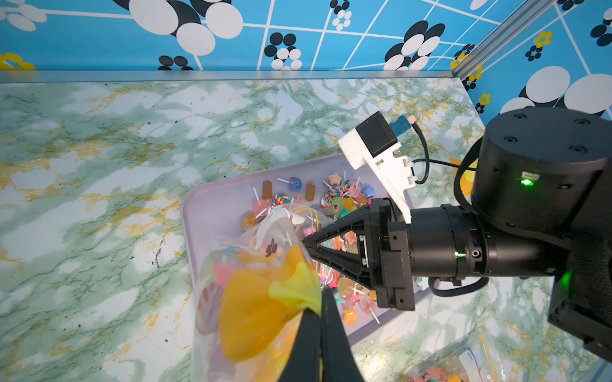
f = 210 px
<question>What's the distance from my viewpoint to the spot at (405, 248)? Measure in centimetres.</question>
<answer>Close to 16 centimetres.</answer>
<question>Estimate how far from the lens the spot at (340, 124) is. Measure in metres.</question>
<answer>Roughly 0.44 metres.</answer>
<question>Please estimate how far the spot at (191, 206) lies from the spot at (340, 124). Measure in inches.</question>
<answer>Around 12 inches, point to point.</answer>
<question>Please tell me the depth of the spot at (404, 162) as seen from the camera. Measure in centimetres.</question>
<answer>Estimated at 20 centimetres.</answer>
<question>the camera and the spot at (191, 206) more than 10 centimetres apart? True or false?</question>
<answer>true</answer>
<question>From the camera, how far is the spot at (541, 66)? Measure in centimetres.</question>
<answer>53 centimetres from the camera.</answer>
